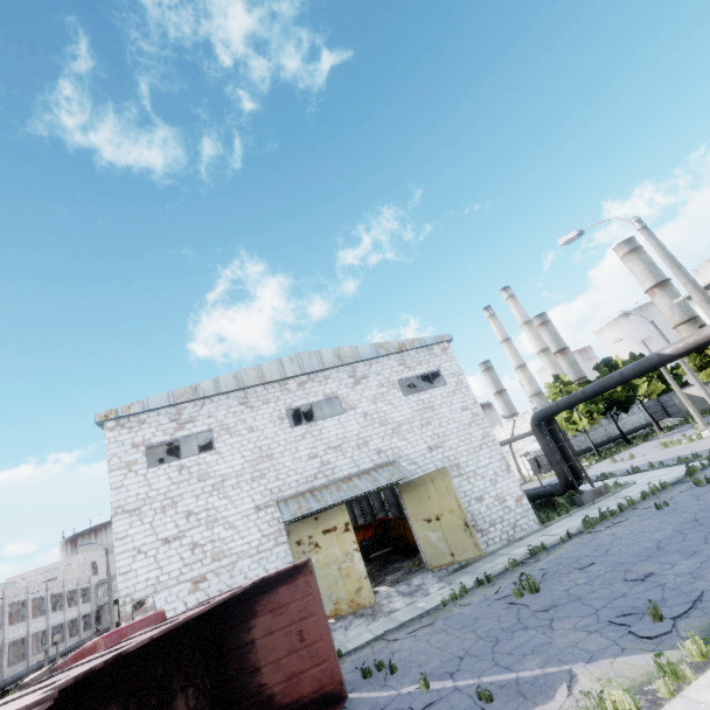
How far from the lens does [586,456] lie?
47944 millimetres

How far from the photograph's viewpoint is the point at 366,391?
66.6 ft

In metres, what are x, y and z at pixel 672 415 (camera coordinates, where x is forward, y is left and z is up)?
(54.35, -45.63, -8.99)

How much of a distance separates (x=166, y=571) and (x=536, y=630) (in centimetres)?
1330

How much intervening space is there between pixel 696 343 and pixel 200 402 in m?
20.6

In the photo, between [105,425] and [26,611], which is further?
[26,611]

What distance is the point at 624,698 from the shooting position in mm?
5333

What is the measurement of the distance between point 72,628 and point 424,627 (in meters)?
68.6

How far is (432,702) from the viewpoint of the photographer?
24.3ft

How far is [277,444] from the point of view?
707 inches

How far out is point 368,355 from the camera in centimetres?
2102

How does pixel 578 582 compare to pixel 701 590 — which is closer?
pixel 701 590

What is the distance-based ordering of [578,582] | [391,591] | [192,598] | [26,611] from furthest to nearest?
[26,611] → [391,591] → [192,598] → [578,582]

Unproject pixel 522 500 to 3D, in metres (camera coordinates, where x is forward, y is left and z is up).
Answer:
(19.49, -8.67, -7.65)

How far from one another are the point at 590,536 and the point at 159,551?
16.9m

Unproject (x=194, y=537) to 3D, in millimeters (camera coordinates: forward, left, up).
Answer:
(15458, 6674, -7674)

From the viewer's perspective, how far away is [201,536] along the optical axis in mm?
15531

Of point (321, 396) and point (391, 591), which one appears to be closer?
point (391, 591)

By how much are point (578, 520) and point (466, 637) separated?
10.9m

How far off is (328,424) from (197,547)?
301 inches

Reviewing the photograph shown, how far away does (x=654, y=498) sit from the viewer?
16437 millimetres

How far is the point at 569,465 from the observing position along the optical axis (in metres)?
21.5

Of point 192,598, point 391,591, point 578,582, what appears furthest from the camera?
point 391,591
